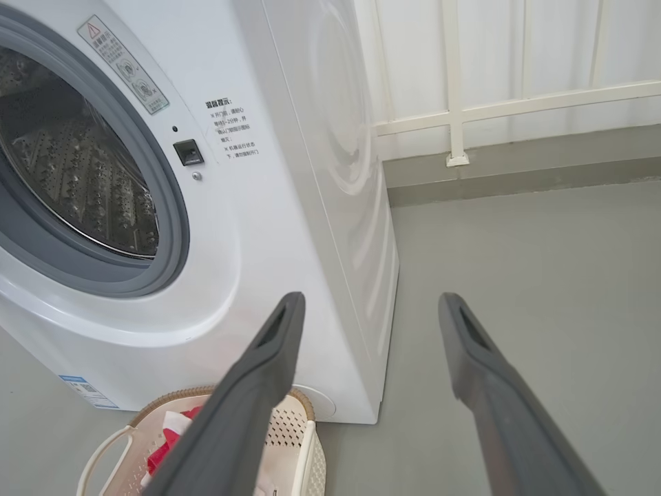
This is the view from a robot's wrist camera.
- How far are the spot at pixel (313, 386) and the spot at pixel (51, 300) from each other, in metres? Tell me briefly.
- About 0.368 metres apart.
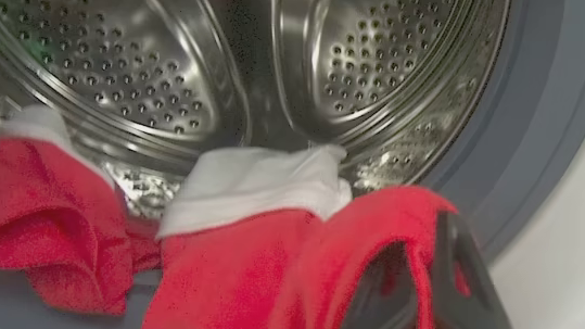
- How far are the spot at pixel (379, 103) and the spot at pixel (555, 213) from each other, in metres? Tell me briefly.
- About 0.334 metres apart.
